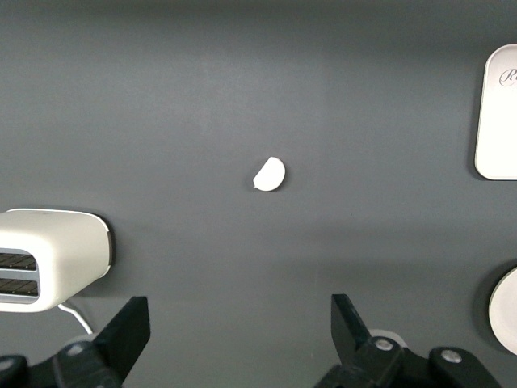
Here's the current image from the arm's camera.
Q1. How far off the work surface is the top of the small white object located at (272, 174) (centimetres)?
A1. about 2.0 cm

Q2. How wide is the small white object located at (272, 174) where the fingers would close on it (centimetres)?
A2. about 4.3 cm

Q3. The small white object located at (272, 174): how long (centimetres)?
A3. about 6.2 cm

